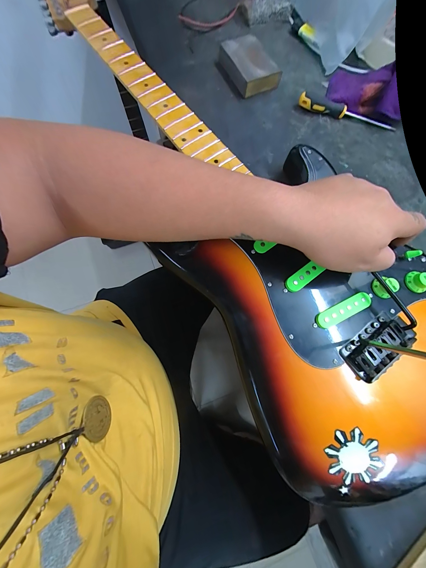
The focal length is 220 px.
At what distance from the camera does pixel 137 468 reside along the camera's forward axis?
0.25m

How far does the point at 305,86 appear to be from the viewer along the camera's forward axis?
38.9 cm

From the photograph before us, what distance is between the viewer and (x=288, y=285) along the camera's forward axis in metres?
0.25

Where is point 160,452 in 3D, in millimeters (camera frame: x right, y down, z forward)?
(-69, 223, 287)

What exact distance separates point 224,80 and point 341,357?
0.47m

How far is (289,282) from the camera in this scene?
248mm

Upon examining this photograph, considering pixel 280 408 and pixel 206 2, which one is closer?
pixel 280 408

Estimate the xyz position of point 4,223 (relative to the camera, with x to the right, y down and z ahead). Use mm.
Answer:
(-159, -46, 165)

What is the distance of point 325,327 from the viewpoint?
23.9cm

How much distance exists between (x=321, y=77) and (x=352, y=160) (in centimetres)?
19.7

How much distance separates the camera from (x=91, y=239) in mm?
966

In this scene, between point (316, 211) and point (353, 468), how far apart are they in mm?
251

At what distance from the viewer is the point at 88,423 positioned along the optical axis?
0.731 feet

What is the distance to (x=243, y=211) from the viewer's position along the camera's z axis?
0.623ft

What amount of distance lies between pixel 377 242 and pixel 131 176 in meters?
0.22

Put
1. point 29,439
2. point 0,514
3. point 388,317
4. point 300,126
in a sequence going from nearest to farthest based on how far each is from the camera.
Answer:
point 0,514
point 29,439
point 388,317
point 300,126

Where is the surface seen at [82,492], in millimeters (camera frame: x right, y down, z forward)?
(-116, 185, 192)

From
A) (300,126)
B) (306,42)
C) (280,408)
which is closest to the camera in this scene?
(280,408)

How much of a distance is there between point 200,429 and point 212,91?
2.060 feet

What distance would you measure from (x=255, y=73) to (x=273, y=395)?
50.3 centimetres

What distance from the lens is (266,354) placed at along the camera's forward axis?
0.763 feet

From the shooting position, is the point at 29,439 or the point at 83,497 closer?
the point at 29,439

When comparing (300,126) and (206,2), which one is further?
(206,2)
